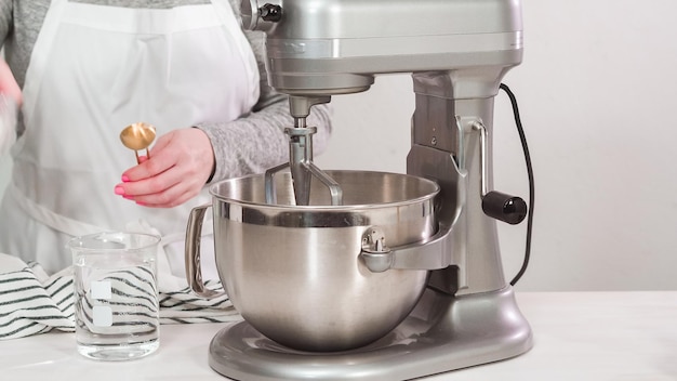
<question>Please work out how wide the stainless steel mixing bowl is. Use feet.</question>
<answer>0.7 feet.</answer>
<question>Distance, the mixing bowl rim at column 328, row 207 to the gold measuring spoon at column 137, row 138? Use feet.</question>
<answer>1.1 feet.</answer>
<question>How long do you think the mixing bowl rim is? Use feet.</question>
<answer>0.8 feet.</answer>
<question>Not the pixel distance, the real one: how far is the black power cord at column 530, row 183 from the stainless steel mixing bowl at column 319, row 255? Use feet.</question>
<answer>1.1 feet.</answer>
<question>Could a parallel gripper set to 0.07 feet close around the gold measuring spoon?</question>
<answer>No.</answer>
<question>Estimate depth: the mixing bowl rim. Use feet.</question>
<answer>4.8 feet.</answer>
